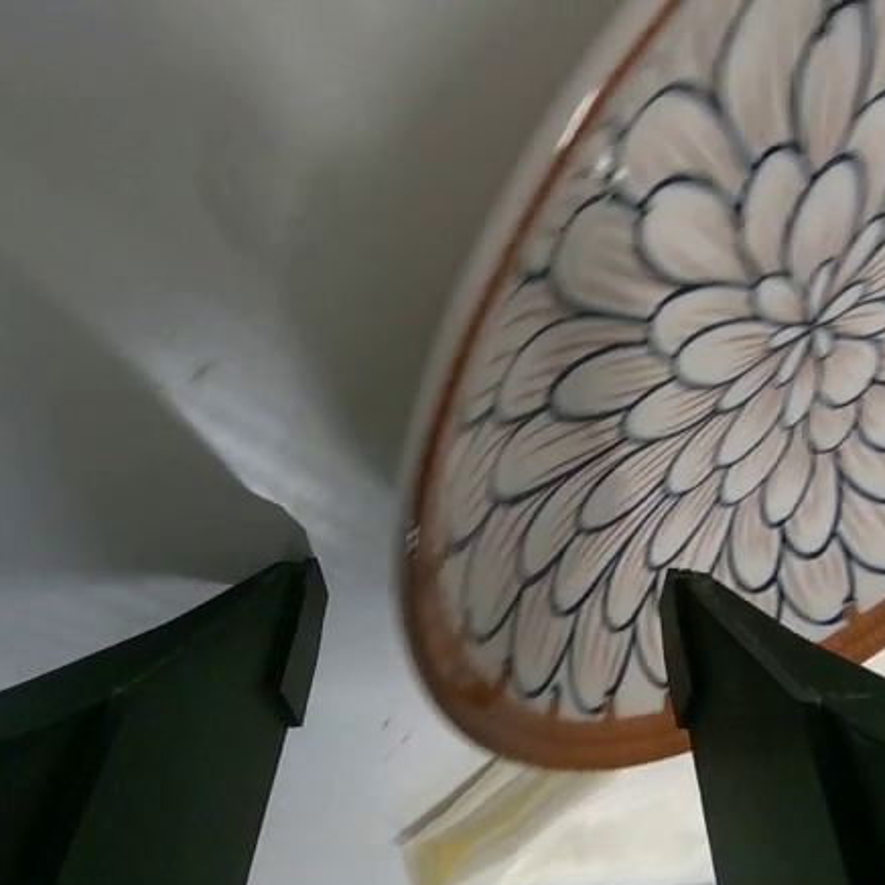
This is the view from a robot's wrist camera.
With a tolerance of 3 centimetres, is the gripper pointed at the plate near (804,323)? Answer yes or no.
no
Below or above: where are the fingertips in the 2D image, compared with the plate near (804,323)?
below
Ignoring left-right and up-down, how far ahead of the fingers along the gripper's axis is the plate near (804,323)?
around 5.7 centimetres
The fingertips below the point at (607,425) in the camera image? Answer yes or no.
yes
